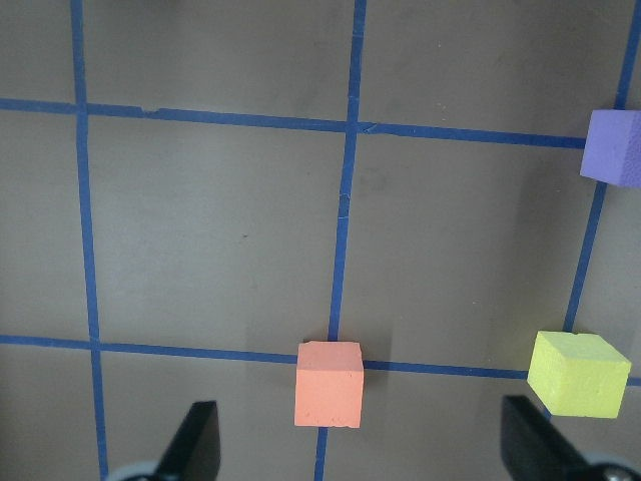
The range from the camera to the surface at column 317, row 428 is 50.8 centimeters.
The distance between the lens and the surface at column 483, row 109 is 41.8 centimeters.
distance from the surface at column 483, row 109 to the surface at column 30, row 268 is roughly 46.0 centimeters
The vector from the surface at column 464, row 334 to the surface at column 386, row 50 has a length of 28.5 centimeters.
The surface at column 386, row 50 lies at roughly 40.5 centimeters from the camera.
